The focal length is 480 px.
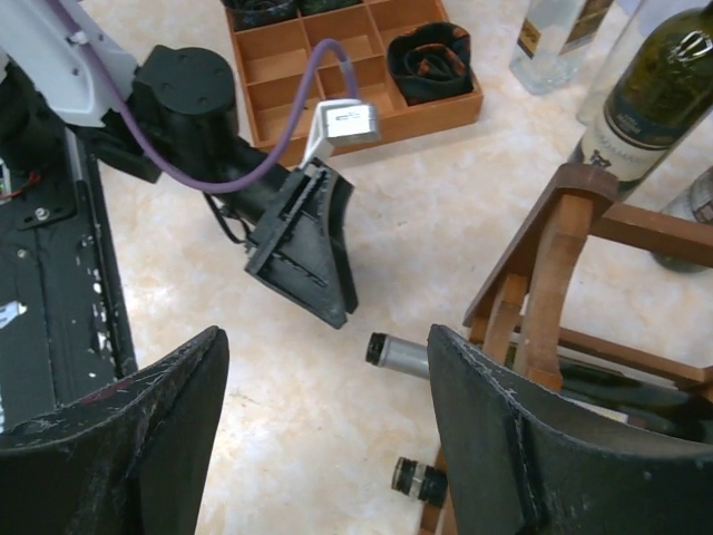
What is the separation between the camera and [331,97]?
0.59 metres

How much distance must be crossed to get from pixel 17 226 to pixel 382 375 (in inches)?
17.51

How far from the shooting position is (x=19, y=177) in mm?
557

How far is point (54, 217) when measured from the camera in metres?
0.54

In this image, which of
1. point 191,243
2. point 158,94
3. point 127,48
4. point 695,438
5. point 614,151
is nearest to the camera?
point 158,94

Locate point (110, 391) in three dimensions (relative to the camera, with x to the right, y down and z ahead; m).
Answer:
(-0.048, 0.024, 0.092)

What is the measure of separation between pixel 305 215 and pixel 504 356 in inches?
6.91

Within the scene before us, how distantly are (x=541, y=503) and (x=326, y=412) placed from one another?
408mm

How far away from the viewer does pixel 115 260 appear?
528 mm

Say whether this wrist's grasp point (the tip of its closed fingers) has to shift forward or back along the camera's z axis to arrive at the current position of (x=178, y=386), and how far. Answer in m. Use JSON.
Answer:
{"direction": "back", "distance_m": 0.049}

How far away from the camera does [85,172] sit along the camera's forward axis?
57.2 centimetres

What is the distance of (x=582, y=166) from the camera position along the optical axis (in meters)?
0.25

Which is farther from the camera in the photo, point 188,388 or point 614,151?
point 614,151

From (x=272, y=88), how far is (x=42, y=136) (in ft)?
0.89

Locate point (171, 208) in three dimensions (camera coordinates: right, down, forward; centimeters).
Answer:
(-21.4, -6.7, 54.9)

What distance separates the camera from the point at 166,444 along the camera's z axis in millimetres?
92

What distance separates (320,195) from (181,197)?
0.881ft

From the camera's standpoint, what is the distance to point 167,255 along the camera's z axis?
1.728 feet

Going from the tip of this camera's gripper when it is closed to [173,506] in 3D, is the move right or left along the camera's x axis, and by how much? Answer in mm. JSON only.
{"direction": "left", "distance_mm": 29}

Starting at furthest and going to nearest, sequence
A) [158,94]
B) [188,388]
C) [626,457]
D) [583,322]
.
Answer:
[583,322], [158,94], [188,388], [626,457]

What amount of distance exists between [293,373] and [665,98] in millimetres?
398

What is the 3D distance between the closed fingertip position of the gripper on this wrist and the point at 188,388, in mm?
52

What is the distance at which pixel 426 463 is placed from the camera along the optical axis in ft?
1.45

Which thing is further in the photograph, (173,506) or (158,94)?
(158,94)

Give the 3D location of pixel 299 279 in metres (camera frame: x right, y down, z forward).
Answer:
(-0.043, 0.009, 0.362)

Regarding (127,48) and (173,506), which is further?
(127,48)

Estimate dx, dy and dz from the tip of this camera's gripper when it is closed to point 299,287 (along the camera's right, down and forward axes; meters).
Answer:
(-0.035, -0.007, 0.214)
